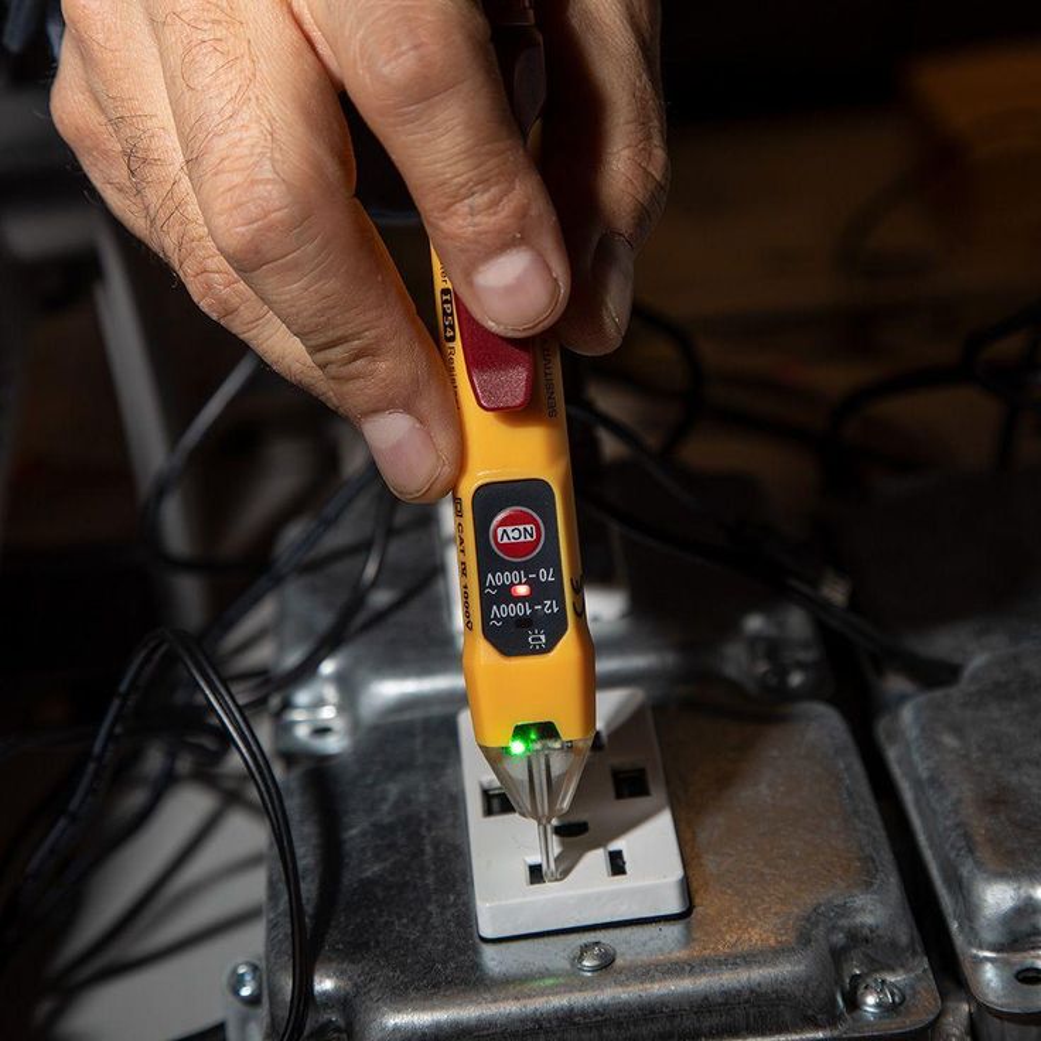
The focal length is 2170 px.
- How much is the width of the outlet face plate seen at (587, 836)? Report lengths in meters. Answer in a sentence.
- To fit around the outlet face plate seen at (587, 836), the fingers should spread 0.040 m.
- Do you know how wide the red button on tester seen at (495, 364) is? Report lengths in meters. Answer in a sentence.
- The red button on tester seen at (495, 364) measures 0.011 m across.
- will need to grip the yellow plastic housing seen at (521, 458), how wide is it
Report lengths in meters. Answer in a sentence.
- Side to side, the width of the yellow plastic housing seen at (521, 458) is about 0.019 m.
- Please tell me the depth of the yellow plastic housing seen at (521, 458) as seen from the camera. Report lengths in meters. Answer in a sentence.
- The estimated depth of the yellow plastic housing seen at (521, 458) from the camera is 0.336 m.
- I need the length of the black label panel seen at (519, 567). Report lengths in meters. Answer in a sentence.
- Physically, the black label panel seen at (519, 567) is about 0.027 m in length.
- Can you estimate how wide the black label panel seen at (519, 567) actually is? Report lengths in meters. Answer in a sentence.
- Width-wise, the black label panel seen at (519, 567) comes in at 0.013 m.
